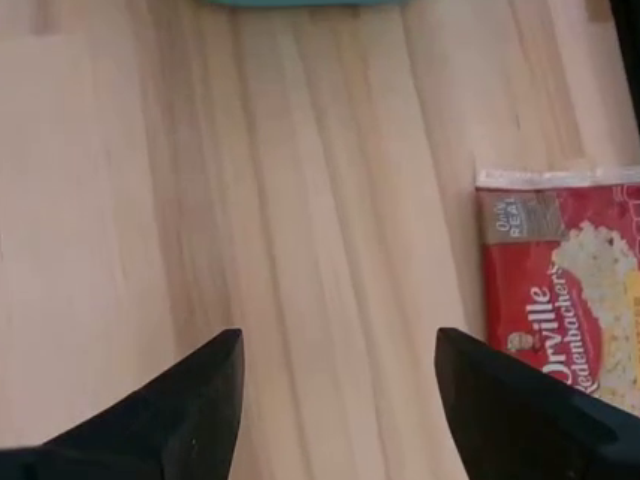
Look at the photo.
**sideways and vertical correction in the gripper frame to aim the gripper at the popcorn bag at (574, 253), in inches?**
Right 5.2 inches and down 1.1 inches

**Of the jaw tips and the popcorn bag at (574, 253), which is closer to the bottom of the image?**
The jaw tips

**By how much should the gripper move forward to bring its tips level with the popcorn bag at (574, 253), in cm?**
14.1 centimeters

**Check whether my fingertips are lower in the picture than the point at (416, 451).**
No

